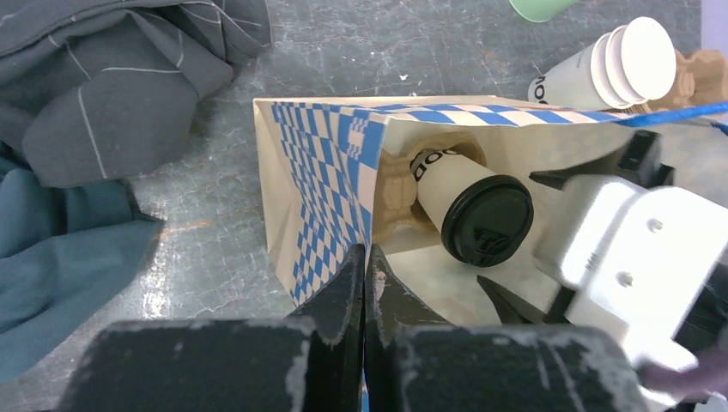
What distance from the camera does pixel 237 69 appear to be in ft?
1.237

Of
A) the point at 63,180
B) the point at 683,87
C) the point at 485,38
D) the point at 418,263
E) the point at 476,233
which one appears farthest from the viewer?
the point at 683,87

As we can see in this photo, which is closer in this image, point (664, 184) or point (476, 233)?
point (664, 184)

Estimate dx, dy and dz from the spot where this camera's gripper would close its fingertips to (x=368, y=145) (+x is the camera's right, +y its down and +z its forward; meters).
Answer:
(0.002, -0.039, -0.026)

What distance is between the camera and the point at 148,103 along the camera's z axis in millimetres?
262

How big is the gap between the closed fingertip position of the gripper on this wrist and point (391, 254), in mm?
206

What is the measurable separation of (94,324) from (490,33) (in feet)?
1.824

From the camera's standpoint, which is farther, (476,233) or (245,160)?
(245,160)

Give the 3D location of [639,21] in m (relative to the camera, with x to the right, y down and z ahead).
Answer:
(0.286, -0.197, 0.389)

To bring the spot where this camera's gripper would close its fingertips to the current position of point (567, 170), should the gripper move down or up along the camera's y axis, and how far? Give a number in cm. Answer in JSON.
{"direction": "up", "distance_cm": 4.3}

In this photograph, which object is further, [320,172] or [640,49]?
[640,49]

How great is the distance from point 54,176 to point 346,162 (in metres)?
0.224

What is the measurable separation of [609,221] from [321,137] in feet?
0.376

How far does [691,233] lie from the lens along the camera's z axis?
11.5cm

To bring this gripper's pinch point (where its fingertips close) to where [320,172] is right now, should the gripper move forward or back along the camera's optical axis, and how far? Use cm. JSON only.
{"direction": "forward", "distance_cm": 2.7}

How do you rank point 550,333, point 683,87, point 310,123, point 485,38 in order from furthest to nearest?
point 683,87 → point 485,38 → point 310,123 → point 550,333

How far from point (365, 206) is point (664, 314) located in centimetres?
10.3

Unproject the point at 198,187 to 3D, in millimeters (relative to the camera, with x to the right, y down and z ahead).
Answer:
(-167, -19, 361)

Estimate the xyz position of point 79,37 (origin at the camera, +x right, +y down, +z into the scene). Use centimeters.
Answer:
(-19.0, -11.1, 24.0)

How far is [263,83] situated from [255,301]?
22.6 cm

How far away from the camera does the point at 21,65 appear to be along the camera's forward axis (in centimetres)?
23.4

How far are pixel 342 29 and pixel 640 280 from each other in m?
0.394

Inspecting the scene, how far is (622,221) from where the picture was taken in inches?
4.66

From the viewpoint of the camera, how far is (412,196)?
0.370 metres

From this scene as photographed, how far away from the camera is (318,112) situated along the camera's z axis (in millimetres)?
158

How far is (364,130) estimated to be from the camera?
0.413 feet

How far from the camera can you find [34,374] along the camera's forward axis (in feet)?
1.024
